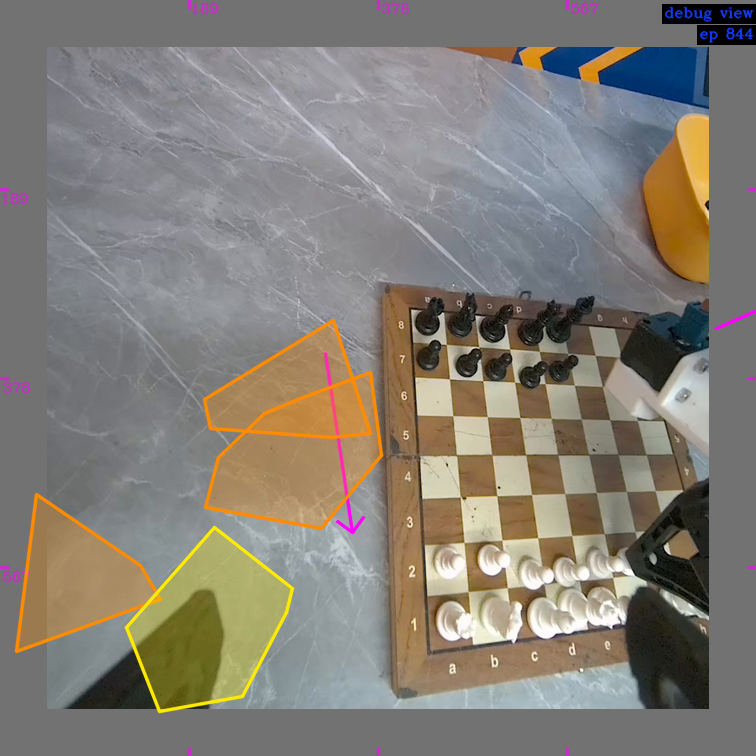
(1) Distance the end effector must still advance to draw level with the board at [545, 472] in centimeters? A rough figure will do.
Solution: 17
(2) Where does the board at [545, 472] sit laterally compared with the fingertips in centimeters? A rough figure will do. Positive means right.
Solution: 9
